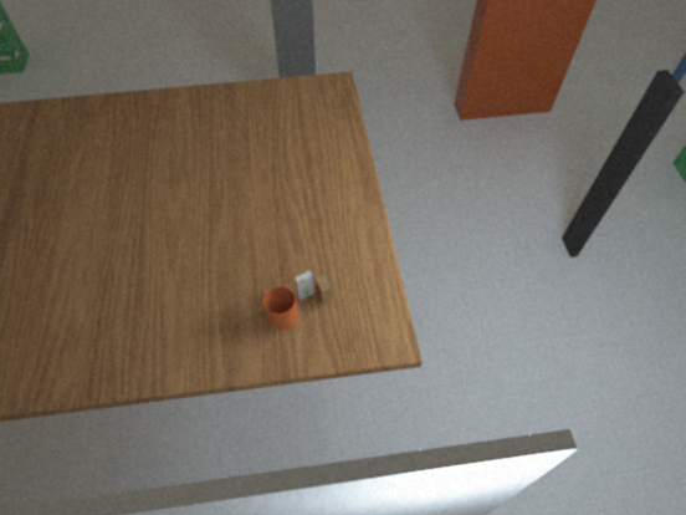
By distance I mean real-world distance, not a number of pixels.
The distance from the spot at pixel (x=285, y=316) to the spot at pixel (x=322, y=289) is 10.5 cm.
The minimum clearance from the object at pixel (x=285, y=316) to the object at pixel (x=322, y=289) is 5.9 cm.
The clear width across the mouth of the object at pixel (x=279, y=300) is 6.7 cm.
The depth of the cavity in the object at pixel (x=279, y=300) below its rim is 7.4 cm.
